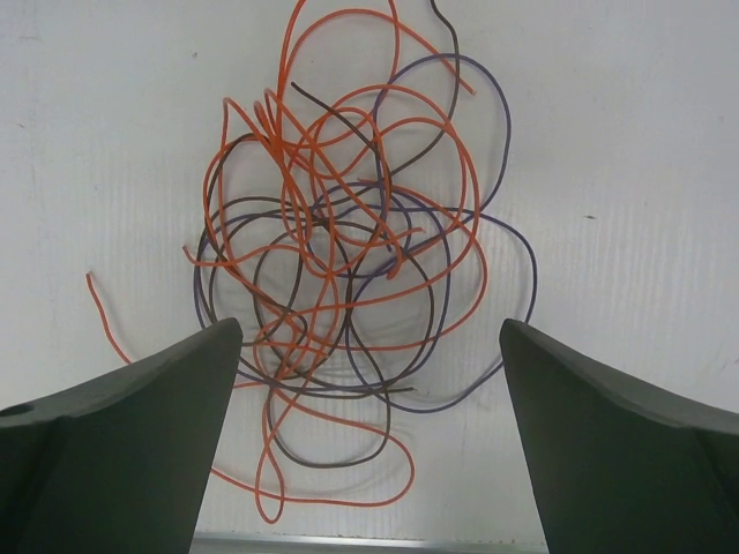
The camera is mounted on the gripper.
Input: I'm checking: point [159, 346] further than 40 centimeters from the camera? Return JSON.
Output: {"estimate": false}
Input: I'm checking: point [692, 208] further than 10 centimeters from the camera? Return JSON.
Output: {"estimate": true}
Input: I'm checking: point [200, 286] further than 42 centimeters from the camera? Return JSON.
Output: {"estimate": false}
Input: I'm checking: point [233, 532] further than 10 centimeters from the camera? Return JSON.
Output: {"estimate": true}
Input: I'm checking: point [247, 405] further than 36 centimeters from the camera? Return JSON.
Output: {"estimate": false}
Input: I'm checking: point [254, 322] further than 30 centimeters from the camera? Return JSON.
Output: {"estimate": false}
